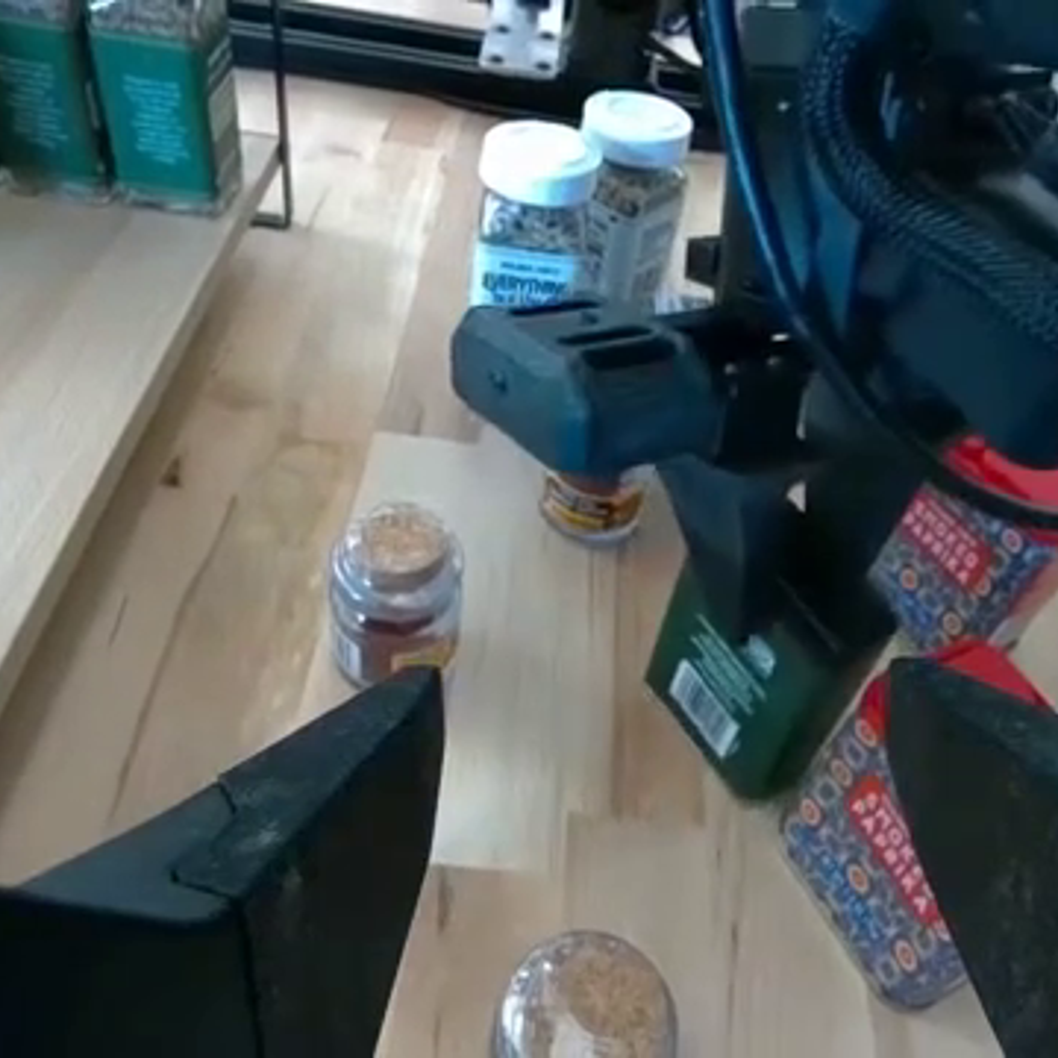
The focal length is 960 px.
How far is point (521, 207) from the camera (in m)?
0.357
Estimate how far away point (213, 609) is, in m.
0.325
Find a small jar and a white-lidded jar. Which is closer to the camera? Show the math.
Small jar: pixel (395, 577), depth ≈ 27.4 cm
White-lidded jar: pixel (636, 127), depth ≈ 38.3 cm
Compare the depths: 27.4 < 38.3
Closer: small jar
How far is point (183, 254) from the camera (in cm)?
38.4
